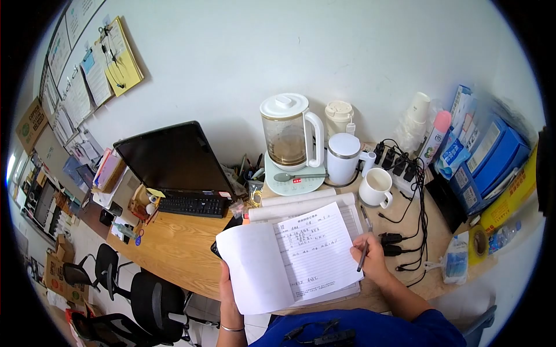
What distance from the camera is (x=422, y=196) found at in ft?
1.310

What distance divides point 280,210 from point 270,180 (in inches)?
4.37

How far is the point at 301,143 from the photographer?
522 millimetres

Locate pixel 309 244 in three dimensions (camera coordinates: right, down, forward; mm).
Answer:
(71, 173, 396)

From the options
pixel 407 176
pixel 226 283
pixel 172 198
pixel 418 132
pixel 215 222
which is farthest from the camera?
pixel 172 198

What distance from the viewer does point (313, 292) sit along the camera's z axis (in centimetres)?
32.5

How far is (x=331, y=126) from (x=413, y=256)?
44.9 cm

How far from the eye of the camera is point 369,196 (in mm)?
428

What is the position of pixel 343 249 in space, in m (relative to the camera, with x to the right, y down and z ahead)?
(0.148, 0.183, 0.369)

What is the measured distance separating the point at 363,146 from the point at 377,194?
0.699ft

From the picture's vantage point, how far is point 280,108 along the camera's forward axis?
0.430 metres

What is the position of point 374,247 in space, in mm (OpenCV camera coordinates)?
(201, 163, 317)

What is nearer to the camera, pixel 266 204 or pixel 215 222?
pixel 266 204

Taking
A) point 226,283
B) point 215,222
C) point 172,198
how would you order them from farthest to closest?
point 172,198, point 215,222, point 226,283

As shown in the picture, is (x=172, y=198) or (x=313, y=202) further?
(x=172, y=198)

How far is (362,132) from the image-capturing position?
56.7cm

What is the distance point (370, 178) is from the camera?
0.471 m

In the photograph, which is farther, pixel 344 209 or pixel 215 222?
pixel 215 222

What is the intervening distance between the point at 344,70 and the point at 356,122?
19.1 centimetres

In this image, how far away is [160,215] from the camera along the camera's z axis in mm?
770

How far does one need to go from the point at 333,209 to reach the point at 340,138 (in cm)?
18.6

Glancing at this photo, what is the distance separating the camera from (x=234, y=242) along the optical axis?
1.185 feet

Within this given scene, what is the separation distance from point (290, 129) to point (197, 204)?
22.33 inches
